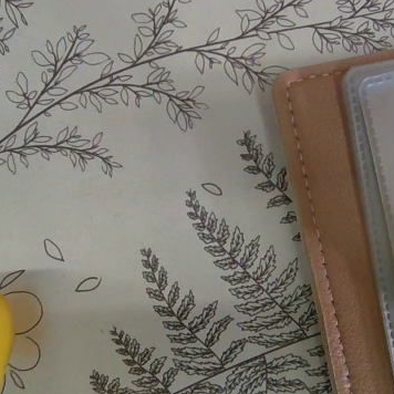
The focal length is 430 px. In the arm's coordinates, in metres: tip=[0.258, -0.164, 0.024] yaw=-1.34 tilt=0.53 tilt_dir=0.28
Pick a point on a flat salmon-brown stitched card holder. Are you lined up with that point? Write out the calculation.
Flat salmon-brown stitched card holder: at (314, 251)
Spot straight below the gripper: (226, 298)
Offset right in the picture: about 0.021 m
Offset up in the picture: about 0.011 m
Picture right, in the arm's axes = (cos(yaw), sin(yaw)) = (cos(-1.34), sin(-1.34)) = (0.229, -0.973)
Picture up, in the arm's axes = (-sin(yaw), cos(yaw)) = (0.973, 0.229)
Move = offset right * picture right + offset up * picture up = 0.021 * (0.229, -0.973) + 0.011 * (0.973, 0.229) = (0.016, -0.018) m
New position = tip + move = (0.258, -0.164) + (0.016, -0.018) = (0.274, -0.182) m
Length of the move = sqrt(0.016^2 + (-0.018)^2) = 0.024 m
Lined up (within 0.02 m)? 0.024 >= 0.02, so no
